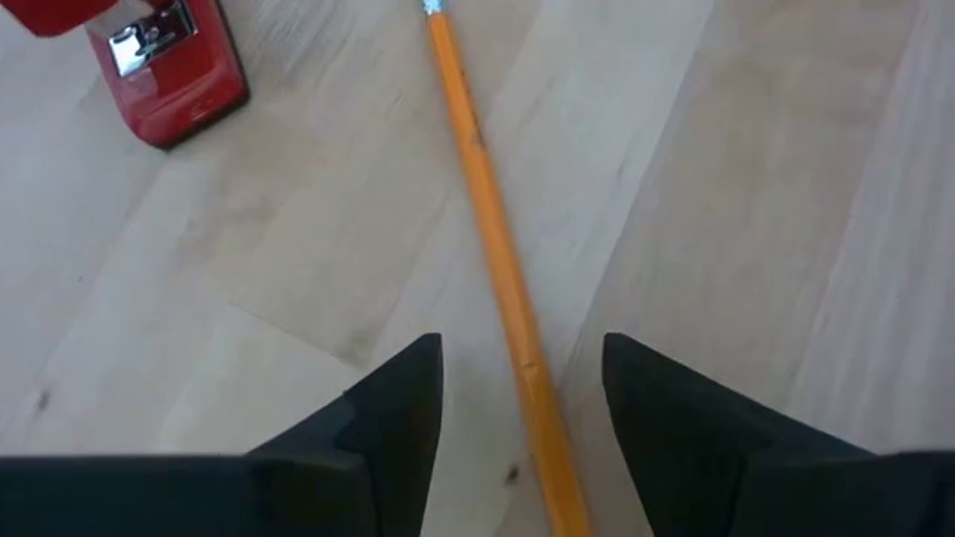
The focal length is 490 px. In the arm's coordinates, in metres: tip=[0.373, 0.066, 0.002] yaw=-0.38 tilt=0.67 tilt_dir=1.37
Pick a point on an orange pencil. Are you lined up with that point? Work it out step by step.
Orange pencil: at (500, 284)
Spot straight below the gripper: (526, 359)
Error right in the image ≈ -0.006 m
Error up in the image ≈ 0.018 m
Image right, in the arm's axes = (cos(yaw), sin(yaw)) = (cos(-0.38), sin(-0.38)) = (0.929, -0.371)
Image up, in the arm's axes = (-sin(yaw), cos(yaw)) = (0.371, 0.929)
Move = error right · image right + error up · image up = -0.006 · (0.929, -0.371) + 0.018 · (0.371, 0.929) = (0.001, 0.019) m
New position = tip + move = (0.373, 0.066) + (0.001, 0.019) = (0.374, 0.085) m
Distance to move = √(0.001² + 0.019²) = 0.019 m
Lined up (within 0.02 m)? 0.019 < 0.02, so yes
